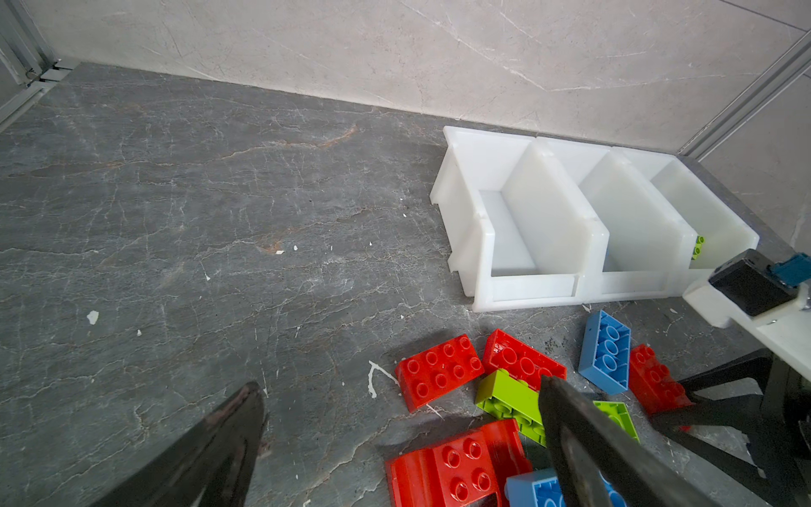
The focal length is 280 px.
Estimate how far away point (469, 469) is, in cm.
18.2
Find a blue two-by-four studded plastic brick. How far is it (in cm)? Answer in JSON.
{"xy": [606, 340], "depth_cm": 26.5}
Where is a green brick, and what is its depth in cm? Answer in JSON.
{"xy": [505, 398], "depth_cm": 20.2}
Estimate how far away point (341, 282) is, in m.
0.262
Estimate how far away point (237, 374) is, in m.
0.202
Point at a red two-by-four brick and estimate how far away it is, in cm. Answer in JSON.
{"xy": [446, 366], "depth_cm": 22.0}
